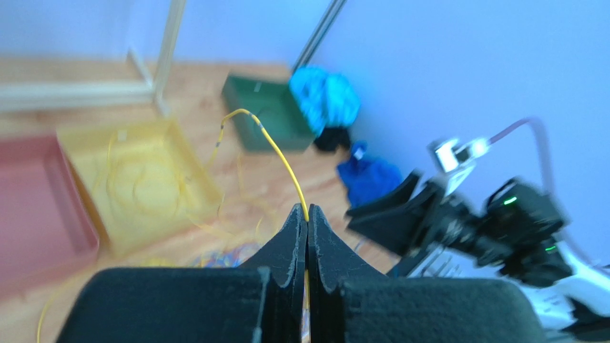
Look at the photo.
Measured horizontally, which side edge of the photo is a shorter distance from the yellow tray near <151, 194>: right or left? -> Left
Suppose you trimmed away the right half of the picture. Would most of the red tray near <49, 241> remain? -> Yes
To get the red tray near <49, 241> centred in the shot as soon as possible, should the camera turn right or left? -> Left
